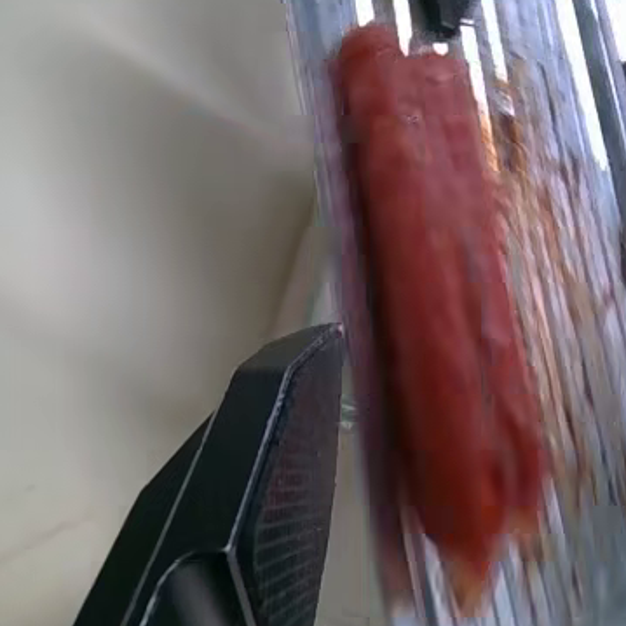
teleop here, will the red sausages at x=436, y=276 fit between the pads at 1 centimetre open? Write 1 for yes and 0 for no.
0
